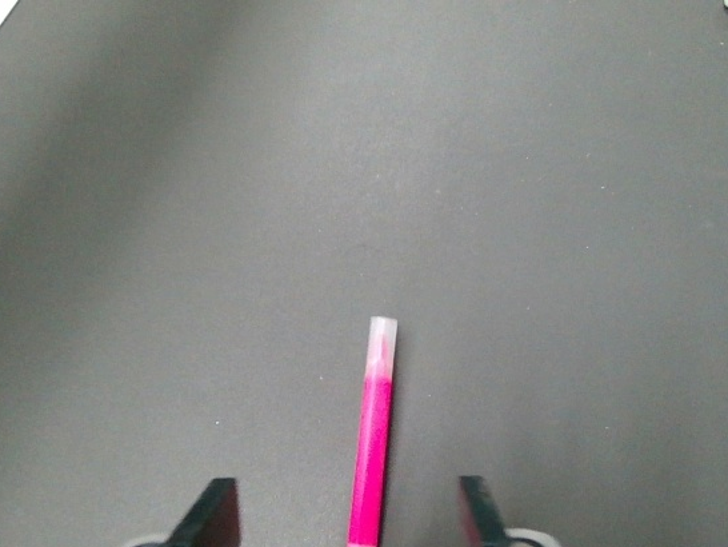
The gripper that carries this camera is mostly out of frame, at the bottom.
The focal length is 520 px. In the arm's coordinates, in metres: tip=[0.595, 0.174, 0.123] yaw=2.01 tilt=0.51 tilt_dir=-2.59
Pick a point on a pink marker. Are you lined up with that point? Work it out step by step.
Pink marker: at (367, 499)
Spot straight below the gripper: (378, 534)
Offset right in the image ≈ -0.005 m
Offset up in the image ≈ 0.017 m
Image right, in the arm's axes = (cos(yaw), sin(yaw)) = (cos(2.01), sin(2.01)) = (-0.425, 0.905)
Image up, in the arm's axes = (-sin(yaw), cos(yaw)) = (-0.905, -0.425)
Move = offset right × image right + offset up × image up = -0.005 × (-0.425, 0.905) + 0.017 × (-0.905, -0.425) = (-0.013, -0.012) m
Goal = tip + move = (0.595, 0.174) + (-0.013, -0.012) = (0.582, 0.162) m
Length of the move = √((-0.013)² + (-0.012)²) = 0.018 m
Lined up (within 0.02 m)? 0.018 < 0.02, so yes
